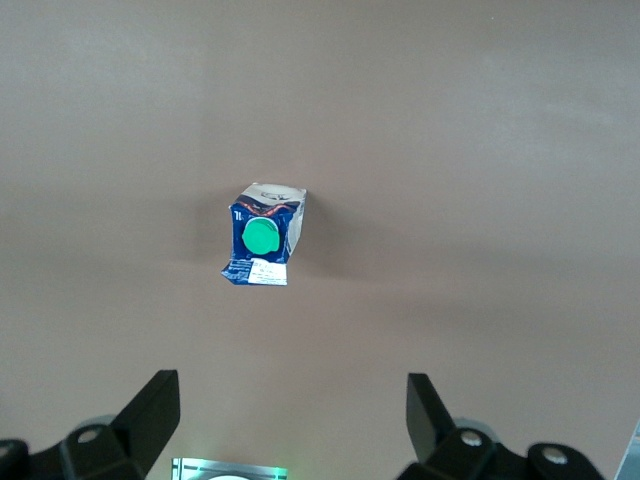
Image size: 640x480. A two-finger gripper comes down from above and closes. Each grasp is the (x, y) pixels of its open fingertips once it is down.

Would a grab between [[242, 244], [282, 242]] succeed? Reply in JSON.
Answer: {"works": false, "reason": "too_narrow"}

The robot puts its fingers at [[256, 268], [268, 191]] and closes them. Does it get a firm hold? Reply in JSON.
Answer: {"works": false, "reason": "finger_hits_object"}

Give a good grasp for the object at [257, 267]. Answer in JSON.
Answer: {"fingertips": [[226, 238], [298, 245]]}

